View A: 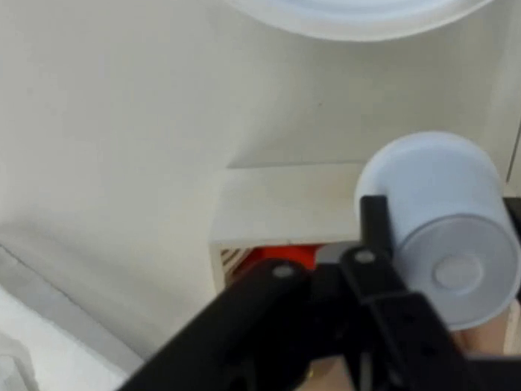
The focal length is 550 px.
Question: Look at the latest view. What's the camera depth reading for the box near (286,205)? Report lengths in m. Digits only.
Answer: 0.234

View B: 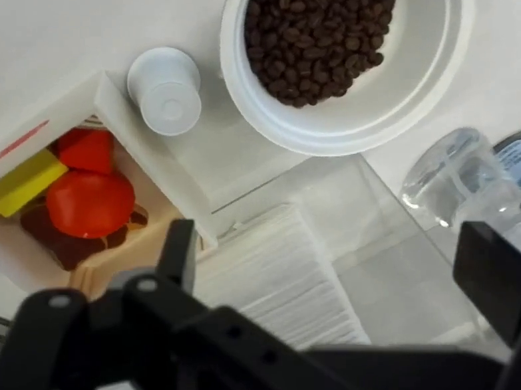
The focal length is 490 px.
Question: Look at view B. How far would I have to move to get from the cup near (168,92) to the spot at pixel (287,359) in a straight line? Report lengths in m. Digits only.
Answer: 0.234

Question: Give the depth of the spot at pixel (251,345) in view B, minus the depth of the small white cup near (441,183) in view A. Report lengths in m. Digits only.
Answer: -0.060

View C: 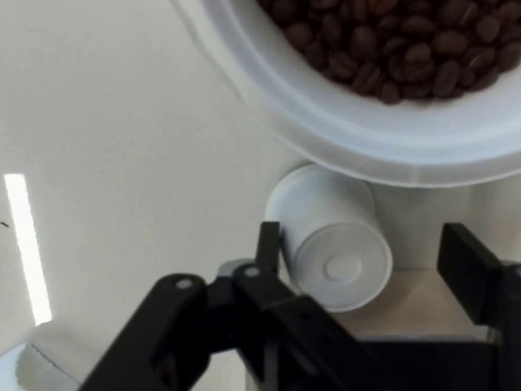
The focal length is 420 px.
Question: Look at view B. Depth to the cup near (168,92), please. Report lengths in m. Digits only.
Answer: 0.292

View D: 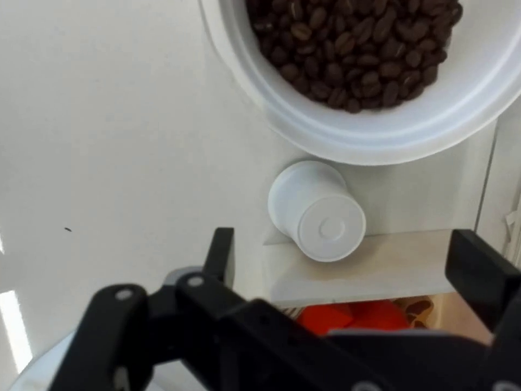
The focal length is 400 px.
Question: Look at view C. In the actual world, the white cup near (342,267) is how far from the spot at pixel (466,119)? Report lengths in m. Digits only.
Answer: 0.064

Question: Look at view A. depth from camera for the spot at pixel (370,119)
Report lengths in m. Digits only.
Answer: 0.254

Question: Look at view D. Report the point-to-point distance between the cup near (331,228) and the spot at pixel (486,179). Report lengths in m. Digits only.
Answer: 0.124

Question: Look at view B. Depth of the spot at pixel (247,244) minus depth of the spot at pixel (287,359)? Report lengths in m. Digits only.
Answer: 0.310

